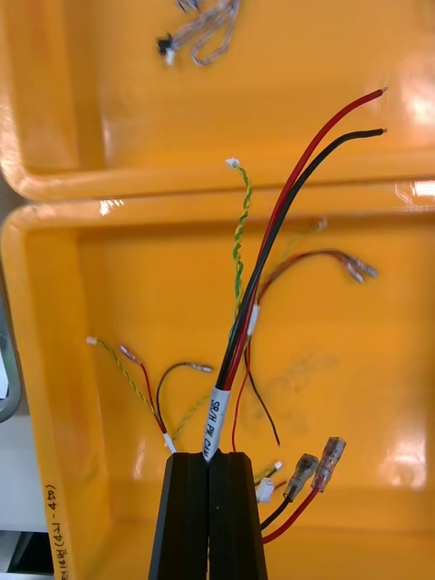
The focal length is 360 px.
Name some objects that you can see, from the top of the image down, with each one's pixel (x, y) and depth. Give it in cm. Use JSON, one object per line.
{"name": "gray cable with connector", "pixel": [211, 20], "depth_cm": 23.8}
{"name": "yellow plastic tray", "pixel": [90, 107], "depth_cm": 26.1}
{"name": "yellow green twisted cable", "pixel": [92, 341], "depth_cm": 29.0}
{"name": "yellow plastic tray", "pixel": [333, 354], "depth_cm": 28.0}
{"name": "yellow green twisted cable", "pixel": [201, 402], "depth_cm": 29.8}

